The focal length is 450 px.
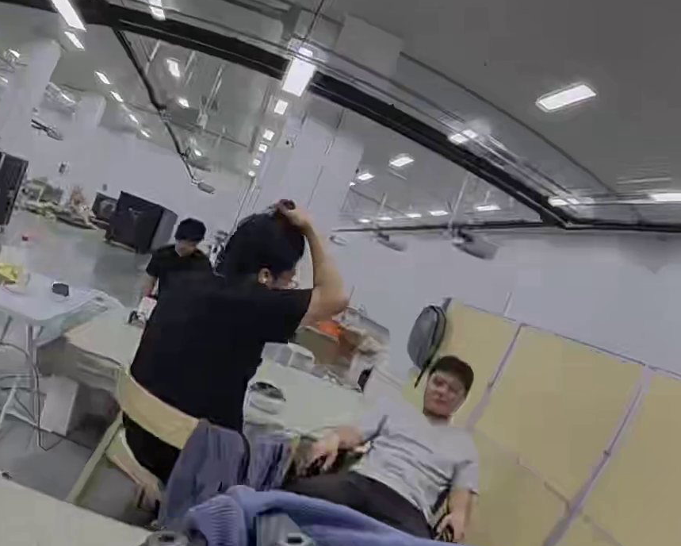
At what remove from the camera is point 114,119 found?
699.2cm

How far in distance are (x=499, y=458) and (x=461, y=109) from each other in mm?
6482

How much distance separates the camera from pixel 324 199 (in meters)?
6.67

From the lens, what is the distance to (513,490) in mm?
1998

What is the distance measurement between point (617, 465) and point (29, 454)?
2478 mm

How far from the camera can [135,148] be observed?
707.3 centimetres

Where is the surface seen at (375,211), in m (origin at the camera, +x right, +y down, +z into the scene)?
(0.648, -1.107, 8.169)

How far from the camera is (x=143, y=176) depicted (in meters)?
7.12

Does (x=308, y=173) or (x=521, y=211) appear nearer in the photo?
(x=308, y=173)

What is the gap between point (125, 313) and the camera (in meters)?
2.63

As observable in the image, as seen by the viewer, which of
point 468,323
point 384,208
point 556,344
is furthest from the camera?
point 384,208

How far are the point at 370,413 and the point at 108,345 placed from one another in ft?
4.10

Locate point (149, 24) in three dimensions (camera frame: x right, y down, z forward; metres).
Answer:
(-2.426, -3.510, 5.272)

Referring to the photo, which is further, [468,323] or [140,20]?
[140,20]

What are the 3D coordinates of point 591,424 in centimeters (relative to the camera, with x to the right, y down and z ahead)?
(116.3, 63.6, 179.9)

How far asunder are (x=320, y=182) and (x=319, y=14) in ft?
9.38

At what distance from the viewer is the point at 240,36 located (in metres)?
5.75

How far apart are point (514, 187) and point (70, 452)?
6918 millimetres

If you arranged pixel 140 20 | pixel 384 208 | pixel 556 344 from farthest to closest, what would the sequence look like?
pixel 384 208 → pixel 140 20 → pixel 556 344

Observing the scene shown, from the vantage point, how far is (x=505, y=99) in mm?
7177

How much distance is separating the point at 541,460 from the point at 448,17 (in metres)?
5.87

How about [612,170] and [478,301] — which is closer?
[478,301]

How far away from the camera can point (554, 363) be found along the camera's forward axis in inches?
87.21
